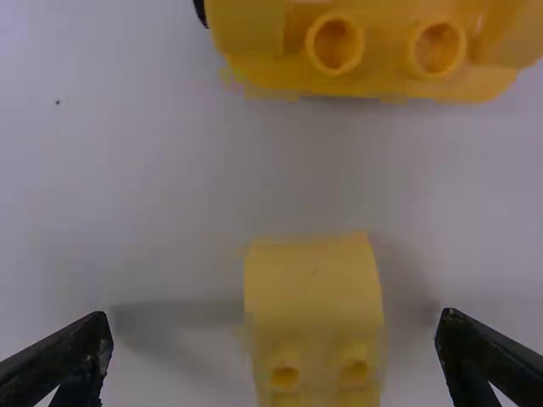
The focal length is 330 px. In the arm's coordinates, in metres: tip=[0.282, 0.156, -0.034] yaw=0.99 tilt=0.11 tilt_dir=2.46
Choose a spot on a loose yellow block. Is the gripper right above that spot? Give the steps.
Loose yellow block: pixel (313, 284)
Where the gripper would land: (275, 329)
Gap right in the picture ≈ 0.008 m
Gap up in the picture ≈ 0.024 m
Picture right, in the arm's axes = (cos(yaw), sin(yaw)) = (cos(0.99), sin(0.99)) = (0.549, 0.836)
Picture up, in the arm's axes = (-sin(yaw), cos(yaw)) = (-0.836, 0.549)
Move = gap right · picture right + gap up · picture up = 0.008 · (0.549, 0.836) + 0.024 · (-0.836, 0.549) = (-0.016, 0.020) m
Goal = tip + move = (0.282, 0.156) + (-0.016, 0.020) = (0.266, 0.176) m
Distance to move = √((-0.016)² + 0.020²) = 0.026 m
Lined up (within 0.02 m)? 0.026 ≥ 0.02, so no
